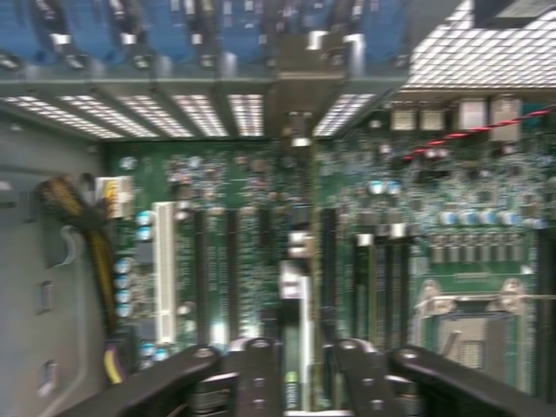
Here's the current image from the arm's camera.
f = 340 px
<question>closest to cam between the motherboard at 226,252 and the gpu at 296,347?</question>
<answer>the gpu</answer>
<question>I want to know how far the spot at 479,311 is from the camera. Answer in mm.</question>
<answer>224 millimetres</answer>
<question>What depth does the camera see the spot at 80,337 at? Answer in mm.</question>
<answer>188 millimetres</answer>
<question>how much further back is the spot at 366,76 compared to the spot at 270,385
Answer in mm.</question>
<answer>28 millimetres</answer>
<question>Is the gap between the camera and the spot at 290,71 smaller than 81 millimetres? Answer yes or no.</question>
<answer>no</answer>
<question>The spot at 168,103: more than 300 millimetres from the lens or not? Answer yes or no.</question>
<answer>no</answer>
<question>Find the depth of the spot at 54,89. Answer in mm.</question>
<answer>113 millimetres</answer>
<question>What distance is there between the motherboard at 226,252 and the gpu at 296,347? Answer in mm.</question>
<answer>98 millimetres</answer>
